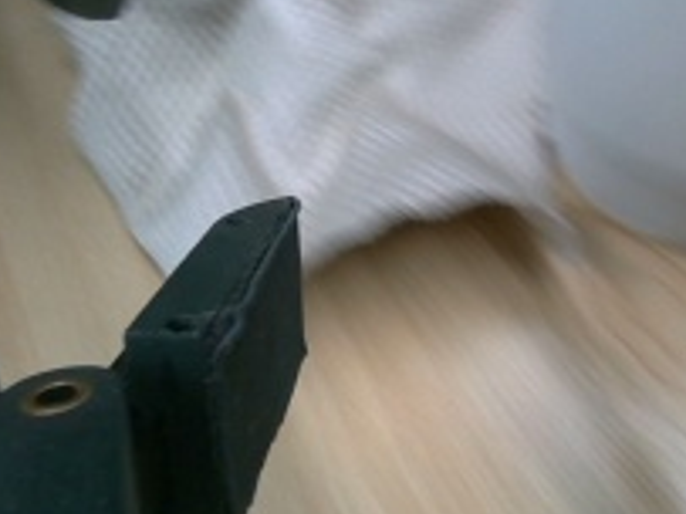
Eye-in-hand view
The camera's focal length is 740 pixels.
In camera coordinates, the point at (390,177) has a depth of 162 millimetres.
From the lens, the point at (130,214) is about 197 millimetres away.
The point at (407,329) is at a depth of 163 millimetres.
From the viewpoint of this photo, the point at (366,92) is 181 millimetres away.
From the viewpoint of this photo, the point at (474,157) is 171 millimetres away.
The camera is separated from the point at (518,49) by 188 millimetres.
